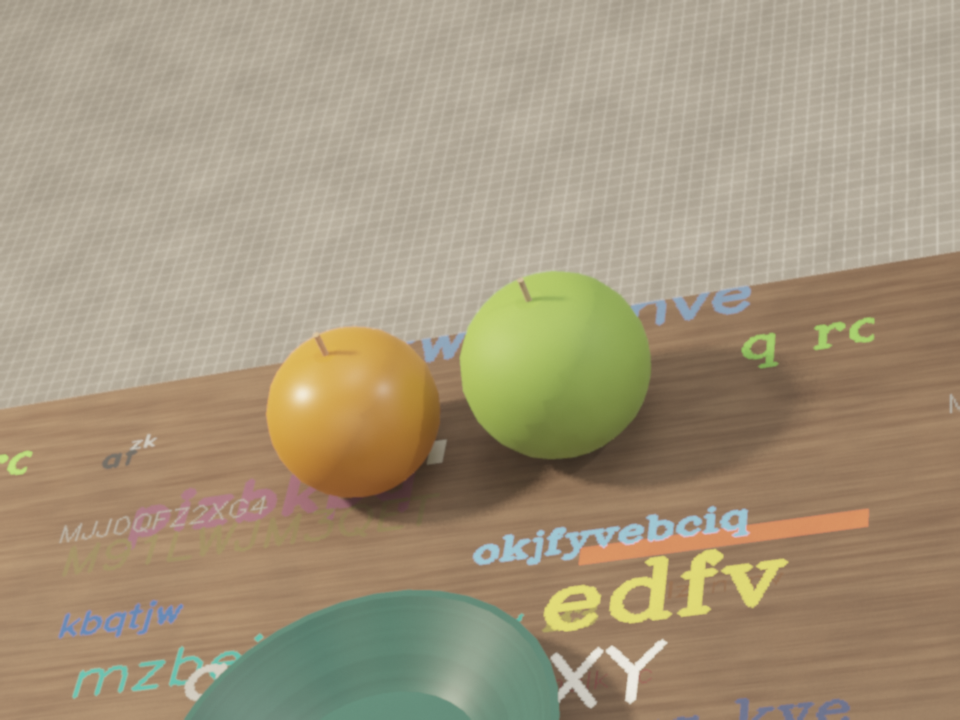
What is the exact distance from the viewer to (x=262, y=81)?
2605mm

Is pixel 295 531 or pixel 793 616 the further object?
pixel 295 531

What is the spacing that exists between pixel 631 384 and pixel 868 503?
10.0cm

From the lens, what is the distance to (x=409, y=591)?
3.130ft

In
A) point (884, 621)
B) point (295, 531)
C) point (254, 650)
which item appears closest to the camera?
point (884, 621)

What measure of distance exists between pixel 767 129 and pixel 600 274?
0.21m

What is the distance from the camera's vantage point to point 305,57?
8.572ft

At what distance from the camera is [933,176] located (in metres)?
2.16

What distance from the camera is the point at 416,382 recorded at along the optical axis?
100.7 centimetres

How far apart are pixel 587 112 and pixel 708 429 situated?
4.615 feet

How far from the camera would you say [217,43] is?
8.821 feet

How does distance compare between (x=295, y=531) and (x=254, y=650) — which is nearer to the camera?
(x=254, y=650)

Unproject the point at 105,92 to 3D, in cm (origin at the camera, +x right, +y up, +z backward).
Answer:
(-38.2, 27.3, -268.9)

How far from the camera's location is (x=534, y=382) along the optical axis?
3.181ft

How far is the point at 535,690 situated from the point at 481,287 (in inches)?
53.22

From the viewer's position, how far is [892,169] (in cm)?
218.0

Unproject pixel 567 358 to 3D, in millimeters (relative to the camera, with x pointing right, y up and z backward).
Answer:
(32, 1, -968)

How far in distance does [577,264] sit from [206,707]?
1.31 meters

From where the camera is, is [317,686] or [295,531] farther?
[295,531]

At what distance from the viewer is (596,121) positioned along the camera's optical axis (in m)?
2.37

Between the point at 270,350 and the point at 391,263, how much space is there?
13.3cm

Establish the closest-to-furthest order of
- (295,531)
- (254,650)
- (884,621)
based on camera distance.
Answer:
(884,621) < (254,650) < (295,531)

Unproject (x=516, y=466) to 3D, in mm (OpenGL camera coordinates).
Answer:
(14, -41, -1020)
